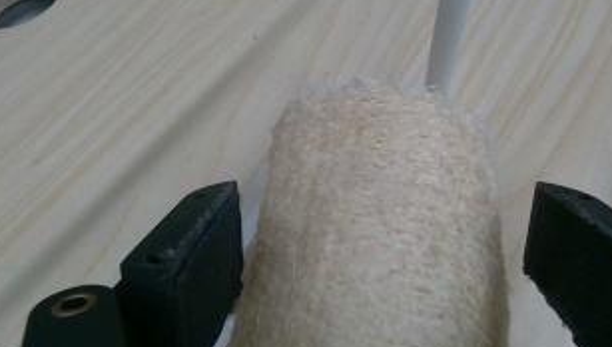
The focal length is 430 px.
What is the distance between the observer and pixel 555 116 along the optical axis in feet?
0.552

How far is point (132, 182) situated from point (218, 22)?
9.0 centimetres

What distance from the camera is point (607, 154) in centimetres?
15.7

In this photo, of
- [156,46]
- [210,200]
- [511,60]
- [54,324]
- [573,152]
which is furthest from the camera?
[156,46]

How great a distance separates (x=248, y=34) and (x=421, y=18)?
0.083 meters

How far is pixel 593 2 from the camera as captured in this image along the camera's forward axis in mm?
196

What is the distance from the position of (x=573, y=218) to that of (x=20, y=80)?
0.755 feet

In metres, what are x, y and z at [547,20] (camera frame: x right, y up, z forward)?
(0.114, 0.072, 0.194)

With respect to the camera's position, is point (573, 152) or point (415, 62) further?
point (415, 62)

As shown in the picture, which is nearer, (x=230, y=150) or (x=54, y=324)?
(x=54, y=324)

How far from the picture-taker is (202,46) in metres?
0.208

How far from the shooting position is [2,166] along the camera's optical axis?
0.187 meters

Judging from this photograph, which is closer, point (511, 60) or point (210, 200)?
point (210, 200)

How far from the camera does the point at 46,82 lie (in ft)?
0.682

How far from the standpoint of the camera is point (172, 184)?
17.3 cm

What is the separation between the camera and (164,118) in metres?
0.190

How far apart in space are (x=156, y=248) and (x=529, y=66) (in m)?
0.175

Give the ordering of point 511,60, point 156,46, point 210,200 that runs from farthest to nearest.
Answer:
point 156,46 → point 511,60 → point 210,200

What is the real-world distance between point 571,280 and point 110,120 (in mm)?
181

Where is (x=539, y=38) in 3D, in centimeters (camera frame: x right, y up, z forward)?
(10.7, 6.2, 18.9)

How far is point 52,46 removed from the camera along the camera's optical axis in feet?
0.718

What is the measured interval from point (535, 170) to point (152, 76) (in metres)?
0.168

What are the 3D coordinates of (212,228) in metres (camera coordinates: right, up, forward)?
(-0.017, -0.010, 0.079)
